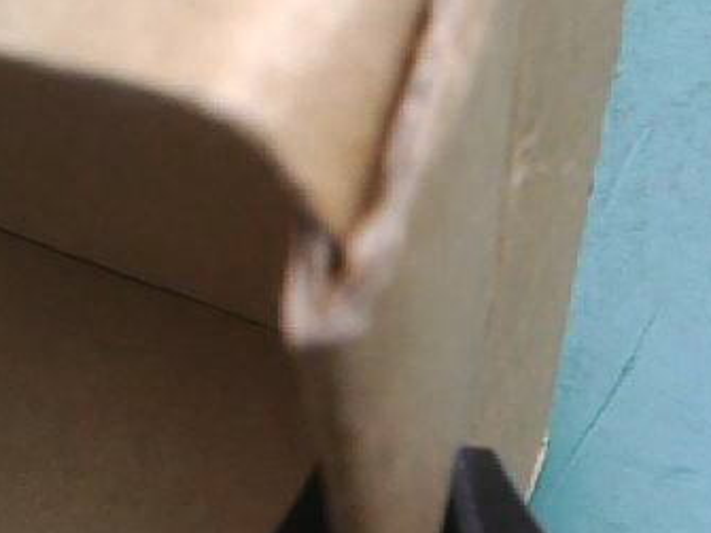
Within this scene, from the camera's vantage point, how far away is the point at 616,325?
0.792ft

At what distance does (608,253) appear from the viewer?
248 millimetres

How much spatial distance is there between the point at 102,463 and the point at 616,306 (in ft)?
0.40

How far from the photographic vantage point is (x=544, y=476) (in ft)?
0.76

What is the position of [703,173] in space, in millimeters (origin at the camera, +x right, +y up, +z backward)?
(85, 23, -253)

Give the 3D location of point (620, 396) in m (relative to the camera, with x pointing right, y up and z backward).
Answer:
(0.060, -0.029, -0.235)

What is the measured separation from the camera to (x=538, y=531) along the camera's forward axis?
99 millimetres

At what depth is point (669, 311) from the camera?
0.24m

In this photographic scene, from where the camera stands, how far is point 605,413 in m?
0.23

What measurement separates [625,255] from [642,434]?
0.141 ft

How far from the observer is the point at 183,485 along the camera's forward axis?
223mm

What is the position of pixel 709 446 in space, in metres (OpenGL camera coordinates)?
(0.077, -0.039, -0.228)

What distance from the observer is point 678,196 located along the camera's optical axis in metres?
0.25

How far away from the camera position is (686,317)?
0.24m
